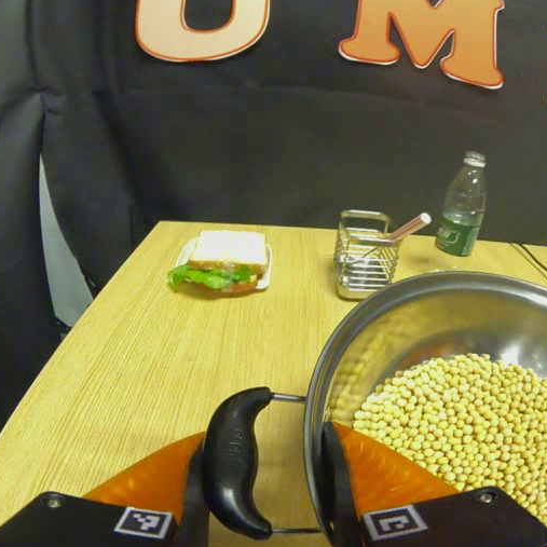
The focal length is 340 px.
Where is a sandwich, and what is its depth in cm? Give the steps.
Pixel: (228, 259)
Edge pixels: (186, 261), (268, 261)
Size in the image = 268 − 186 = 82 px
Real size ≈ 10.9 cm
Distance from the camera = focal length × real size ÷ size in the image = 340 × 10.9 ÷ 82 = 45.2 cm
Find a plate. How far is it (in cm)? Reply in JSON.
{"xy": [267, 281], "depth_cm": 48.1}
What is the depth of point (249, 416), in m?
0.133
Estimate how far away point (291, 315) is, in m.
0.429
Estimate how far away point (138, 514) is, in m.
0.064
